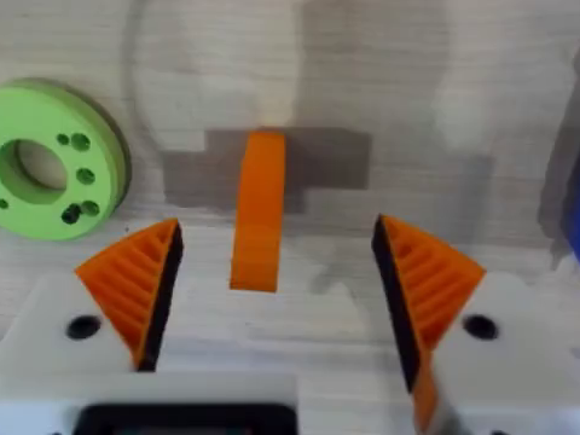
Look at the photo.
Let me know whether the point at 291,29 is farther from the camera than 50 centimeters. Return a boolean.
False
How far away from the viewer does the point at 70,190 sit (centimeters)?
23.2 centimeters
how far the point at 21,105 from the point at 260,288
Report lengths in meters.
0.149 meters
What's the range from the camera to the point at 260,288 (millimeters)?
179 millimeters
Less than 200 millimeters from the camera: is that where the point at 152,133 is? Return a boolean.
False
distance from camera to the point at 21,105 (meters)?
0.210 meters
